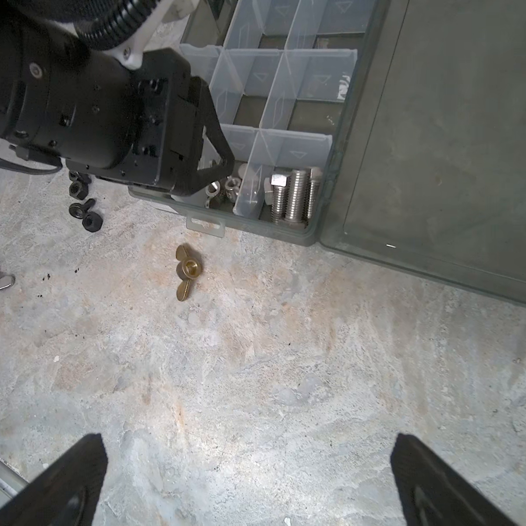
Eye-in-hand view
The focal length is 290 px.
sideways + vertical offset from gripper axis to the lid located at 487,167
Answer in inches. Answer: 8.0 in to the right and 2.2 in up
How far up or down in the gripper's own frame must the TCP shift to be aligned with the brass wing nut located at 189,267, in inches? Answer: 1.6 in down
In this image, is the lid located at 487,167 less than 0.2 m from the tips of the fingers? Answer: no
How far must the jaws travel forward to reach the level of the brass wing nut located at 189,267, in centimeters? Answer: 22.1 cm
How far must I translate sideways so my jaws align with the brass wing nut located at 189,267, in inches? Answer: 2.3 in to the left
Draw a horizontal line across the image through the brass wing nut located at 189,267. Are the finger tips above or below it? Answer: below
